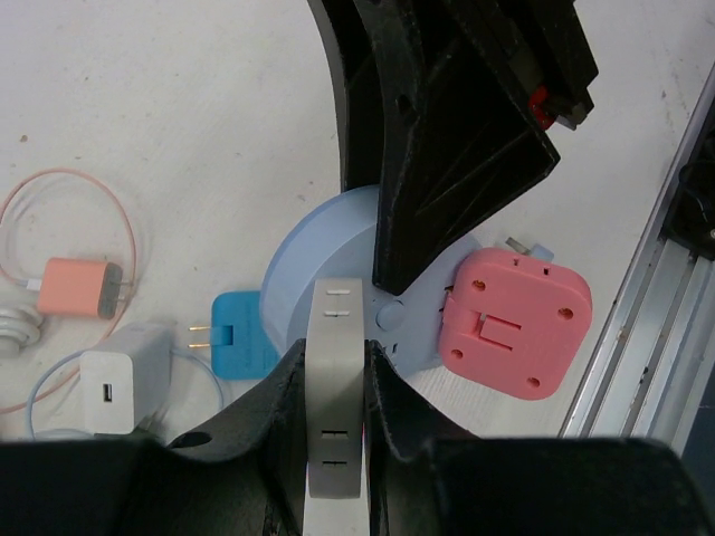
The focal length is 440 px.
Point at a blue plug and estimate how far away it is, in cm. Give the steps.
Pixel: (244, 354)
Edge pixels: (218, 296), (242, 378)
Apparent size = sqrt((242 - 218)^2 + (378 - 296)^2) = 85 px
Real size ≈ 6.3 cm
Depth = focal length * real size / apparent size = 440 * 6.3 / 85 = 32.6 cm
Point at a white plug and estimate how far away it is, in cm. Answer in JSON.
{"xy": [125, 373], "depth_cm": 25.9}
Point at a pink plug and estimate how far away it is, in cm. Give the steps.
Pixel: (517, 309)
Edge pixels: (447, 297), (579, 346)
Apparent size = sqrt((579 - 447)^2 + (346 - 297)^2) = 141 px
Real size ≈ 5.7 cm
Depth = focal length * real size / apparent size = 440 * 5.7 / 141 = 17.8 cm
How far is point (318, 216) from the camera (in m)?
0.170
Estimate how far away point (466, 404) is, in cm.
33.3
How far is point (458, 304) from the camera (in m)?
0.191
